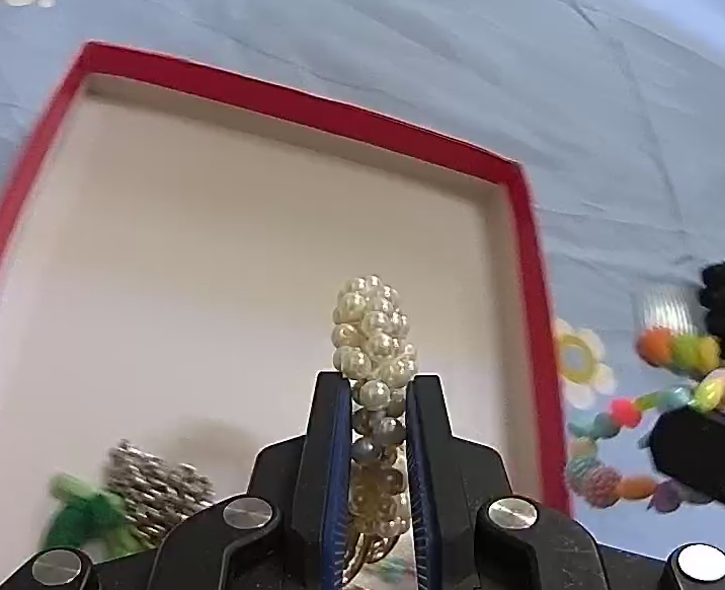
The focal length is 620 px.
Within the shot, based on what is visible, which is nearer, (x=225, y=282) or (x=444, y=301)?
(x=225, y=282)

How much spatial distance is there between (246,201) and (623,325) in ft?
0.644

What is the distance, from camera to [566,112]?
367mm

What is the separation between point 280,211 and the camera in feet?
0.847

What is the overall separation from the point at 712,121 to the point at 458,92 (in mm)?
257

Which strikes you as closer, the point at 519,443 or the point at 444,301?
the point at 519,443

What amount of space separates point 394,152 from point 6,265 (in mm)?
177

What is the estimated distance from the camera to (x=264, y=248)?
0.247 m

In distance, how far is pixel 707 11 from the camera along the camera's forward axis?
566 millimetres

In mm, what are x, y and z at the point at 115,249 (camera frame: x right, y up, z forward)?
(-93, 16, 223)

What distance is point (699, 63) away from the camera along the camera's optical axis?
0.485 metres

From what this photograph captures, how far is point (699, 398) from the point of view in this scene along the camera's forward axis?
0.466ft

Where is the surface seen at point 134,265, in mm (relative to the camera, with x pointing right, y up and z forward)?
(-85, 10, 223)

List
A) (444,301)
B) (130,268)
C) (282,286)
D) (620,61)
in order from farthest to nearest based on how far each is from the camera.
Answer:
1. (620,61)
2. (444,301)
3. (282,286)
4. (130,268)

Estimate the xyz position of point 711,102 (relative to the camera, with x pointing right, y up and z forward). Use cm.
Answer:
(30.0, 15.9, 45.8)

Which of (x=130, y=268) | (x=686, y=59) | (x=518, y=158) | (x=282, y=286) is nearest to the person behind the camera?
(x=130, y=268)

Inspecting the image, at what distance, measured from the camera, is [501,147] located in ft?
1.082

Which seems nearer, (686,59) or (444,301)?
(444,301)

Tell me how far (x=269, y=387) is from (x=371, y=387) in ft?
0.334

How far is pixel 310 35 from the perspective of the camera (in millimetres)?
317

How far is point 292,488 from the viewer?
9.1 centimetres

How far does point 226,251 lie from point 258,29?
138 millimetres

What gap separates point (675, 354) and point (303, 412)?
19.7cm
